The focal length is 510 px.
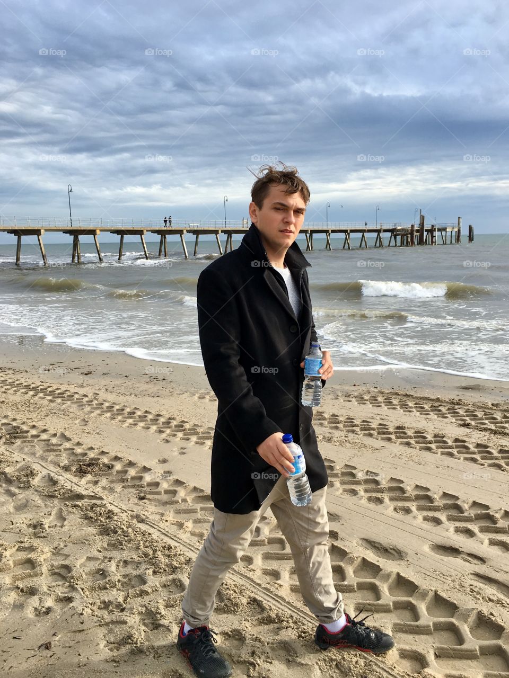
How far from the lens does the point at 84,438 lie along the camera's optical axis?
17.3 ft

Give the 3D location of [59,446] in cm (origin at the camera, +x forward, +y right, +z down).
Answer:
(503, -193, 106)

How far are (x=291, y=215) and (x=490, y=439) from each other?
4219mm

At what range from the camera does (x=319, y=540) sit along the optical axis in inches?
85.5

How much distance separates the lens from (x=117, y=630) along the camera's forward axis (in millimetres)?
2443

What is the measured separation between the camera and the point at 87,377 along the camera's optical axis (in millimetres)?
8141

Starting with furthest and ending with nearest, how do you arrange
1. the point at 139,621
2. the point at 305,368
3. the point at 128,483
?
the point at 128,483, the point at 139,621, the point at 305,368

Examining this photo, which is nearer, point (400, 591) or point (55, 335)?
point (400, 591)

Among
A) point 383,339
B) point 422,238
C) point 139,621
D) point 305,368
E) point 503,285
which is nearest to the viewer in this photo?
point 305,368

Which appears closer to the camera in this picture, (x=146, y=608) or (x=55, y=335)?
(x=146, y=608)

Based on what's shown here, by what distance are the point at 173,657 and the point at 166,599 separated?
415 millimetres

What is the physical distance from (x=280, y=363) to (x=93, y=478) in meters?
2.86

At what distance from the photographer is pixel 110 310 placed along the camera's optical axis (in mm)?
16781

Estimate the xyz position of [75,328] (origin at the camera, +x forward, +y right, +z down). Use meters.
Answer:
(13.10, -4.63, -0.28)

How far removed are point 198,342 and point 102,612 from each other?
27.3 feet

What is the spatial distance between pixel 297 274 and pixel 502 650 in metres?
1.98

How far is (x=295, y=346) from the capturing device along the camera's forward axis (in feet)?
6.88

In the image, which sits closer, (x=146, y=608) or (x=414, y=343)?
(x=146, y=608)

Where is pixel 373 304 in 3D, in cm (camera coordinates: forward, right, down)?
(1797, 419, -123)

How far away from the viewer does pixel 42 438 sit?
5238 millimetres

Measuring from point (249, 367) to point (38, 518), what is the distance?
2434 mm

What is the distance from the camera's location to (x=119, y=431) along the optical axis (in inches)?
215

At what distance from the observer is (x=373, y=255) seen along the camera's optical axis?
52406mm
